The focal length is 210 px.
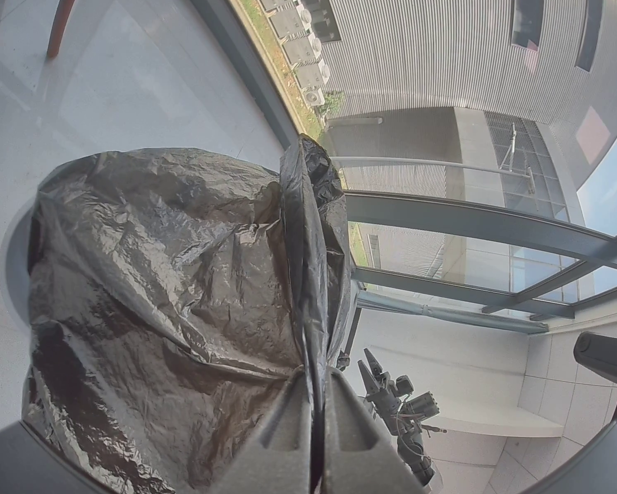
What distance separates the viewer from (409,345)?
2.89 meters

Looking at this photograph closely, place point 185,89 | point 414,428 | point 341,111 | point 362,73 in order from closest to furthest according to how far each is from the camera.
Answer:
point 414,428, point 185,89, point 362,73, point 341,111

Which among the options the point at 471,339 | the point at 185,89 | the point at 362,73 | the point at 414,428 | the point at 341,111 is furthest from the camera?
the point at 471,339

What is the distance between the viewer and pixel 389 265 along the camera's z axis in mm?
2153

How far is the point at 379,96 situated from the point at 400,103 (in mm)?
81

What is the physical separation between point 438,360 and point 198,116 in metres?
3.69

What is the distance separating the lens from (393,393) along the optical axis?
378 millimetres

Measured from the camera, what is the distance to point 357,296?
117.24 inches

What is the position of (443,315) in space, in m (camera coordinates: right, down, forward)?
(1.966, 0.970, 2.705)

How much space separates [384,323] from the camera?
3154 mm

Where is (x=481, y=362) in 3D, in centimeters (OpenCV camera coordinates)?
(252.6, 165.3, 233.3)

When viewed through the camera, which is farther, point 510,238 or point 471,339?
point 471,339

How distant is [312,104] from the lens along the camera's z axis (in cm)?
78.1

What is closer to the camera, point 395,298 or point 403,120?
point 403,120

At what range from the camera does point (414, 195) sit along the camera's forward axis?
1087 mm

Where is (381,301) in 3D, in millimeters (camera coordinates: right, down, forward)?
(1042, 775, 2930)

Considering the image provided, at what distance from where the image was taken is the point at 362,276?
8.095 feet

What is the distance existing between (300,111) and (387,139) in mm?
387

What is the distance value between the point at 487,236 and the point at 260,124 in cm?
119.2

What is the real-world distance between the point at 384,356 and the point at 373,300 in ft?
3.05

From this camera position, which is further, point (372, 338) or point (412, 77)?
point (372, 338)

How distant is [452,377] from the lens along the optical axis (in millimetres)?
2431

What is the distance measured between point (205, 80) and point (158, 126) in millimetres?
223
